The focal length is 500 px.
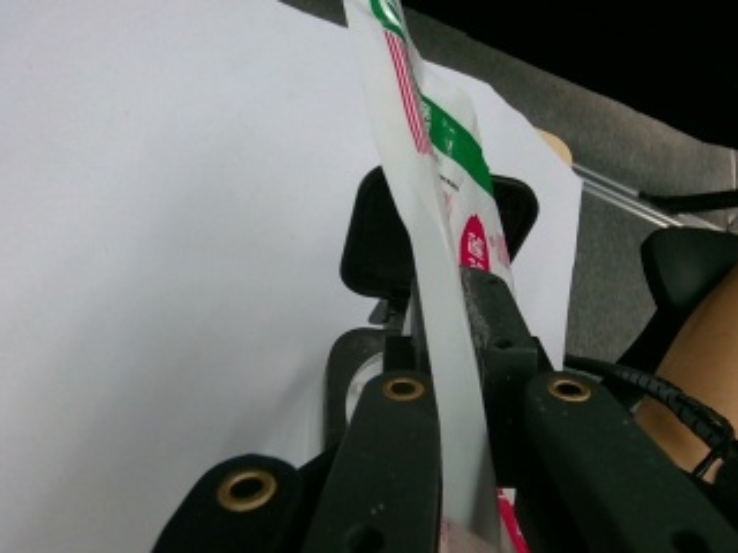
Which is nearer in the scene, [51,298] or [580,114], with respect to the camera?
[51,298]

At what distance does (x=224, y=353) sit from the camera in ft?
0.986

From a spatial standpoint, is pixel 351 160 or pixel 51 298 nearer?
pixel 51 298

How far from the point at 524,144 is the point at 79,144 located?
33.9cm

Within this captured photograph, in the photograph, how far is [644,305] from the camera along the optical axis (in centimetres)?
115.5

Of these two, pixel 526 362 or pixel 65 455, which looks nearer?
pixel 526 362

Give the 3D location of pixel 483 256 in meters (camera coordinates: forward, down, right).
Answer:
(0.129, -0.005, 0.030)

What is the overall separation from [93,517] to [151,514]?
1.01 inches

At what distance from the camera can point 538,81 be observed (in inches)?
56.80

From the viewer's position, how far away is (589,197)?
1282 millimetres

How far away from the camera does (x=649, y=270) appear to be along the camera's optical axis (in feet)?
1.301

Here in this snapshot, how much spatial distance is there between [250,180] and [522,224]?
0.221 metres

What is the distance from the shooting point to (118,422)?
0.898 ft

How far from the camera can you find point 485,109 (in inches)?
17.28

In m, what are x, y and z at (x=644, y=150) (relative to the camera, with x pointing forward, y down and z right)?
(1.410, -0.372, 0.815)

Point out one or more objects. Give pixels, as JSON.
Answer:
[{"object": "snack bag", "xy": [430, 231]}]

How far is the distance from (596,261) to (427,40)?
0.784 m

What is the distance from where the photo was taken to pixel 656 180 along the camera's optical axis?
4.464 ft
